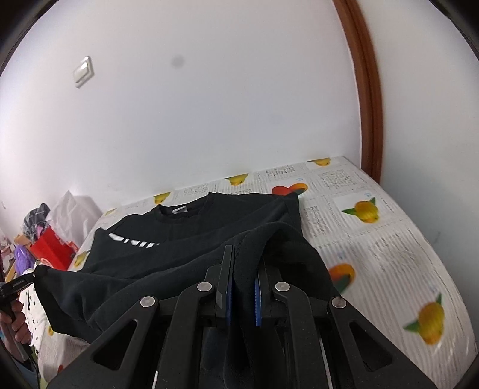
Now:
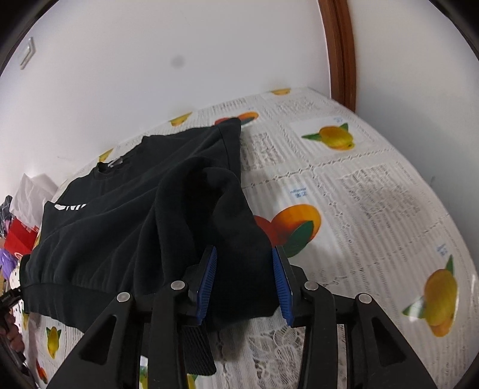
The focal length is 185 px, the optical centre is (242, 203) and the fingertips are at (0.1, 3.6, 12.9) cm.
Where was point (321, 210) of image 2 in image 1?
[355, 267]
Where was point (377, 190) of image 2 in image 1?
[391, 252]
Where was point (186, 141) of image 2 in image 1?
[256, 208]
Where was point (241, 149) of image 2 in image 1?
[300, 220]
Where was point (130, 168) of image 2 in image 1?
[199, 220]
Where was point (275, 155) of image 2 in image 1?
[324, 226]
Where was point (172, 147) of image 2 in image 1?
[241, 208]
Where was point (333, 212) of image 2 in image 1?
[362, 268]
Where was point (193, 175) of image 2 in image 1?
[272, 242]
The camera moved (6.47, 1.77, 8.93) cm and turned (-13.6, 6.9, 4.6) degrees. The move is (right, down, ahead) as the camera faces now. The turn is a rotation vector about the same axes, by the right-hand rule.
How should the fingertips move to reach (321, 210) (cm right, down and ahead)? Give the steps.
Same point in image 1: (355, 267)
Lens distortion: too large to triangulate
Depth by eye ~ 16.2 cm
Right of the camera ~ 7.3 cm
Down from the camera ~ 0.6 cm
Offset = (right, down, depth) - fingertips = (7.3, 0.6, 16.2) - (0.1, 3.6, 12.9) = (7.2, -3.0, 3.3) cm
Between the fingers? no
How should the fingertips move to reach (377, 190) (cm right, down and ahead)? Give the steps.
Same point in image 1: (391, 252)
Lens distortion: too large to triangulate
Depth by eye ~ 15.8 cm
Right of the camera ~ 14.3 cm
Down from the camera ~ -1.4 cm
Offset = (right, down, depth) - fingertips = (14.3, -1.4, 15.8) - (0.1, 3.6, 12.9) = (14.2, -5.0, 2.9) cm
Between the fingers? no
